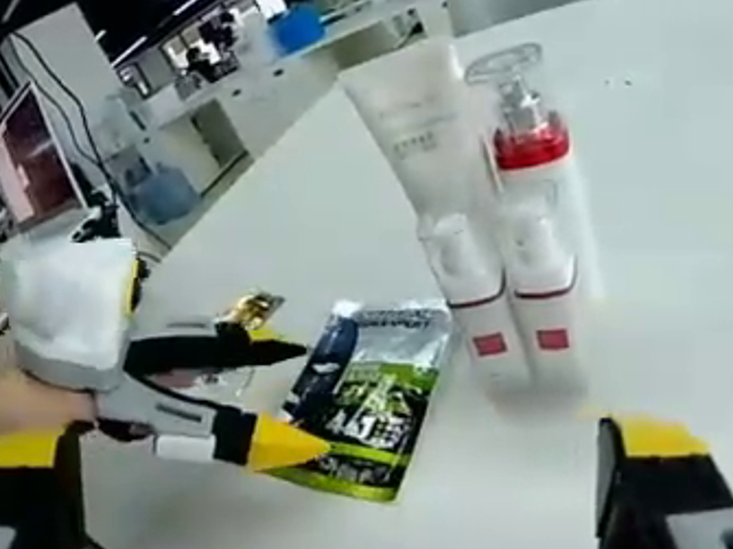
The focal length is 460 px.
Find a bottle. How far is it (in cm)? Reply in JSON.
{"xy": [464, 267], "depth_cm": 19.5}
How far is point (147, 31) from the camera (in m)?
5.058
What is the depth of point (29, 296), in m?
0.177
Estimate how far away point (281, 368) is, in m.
0.361
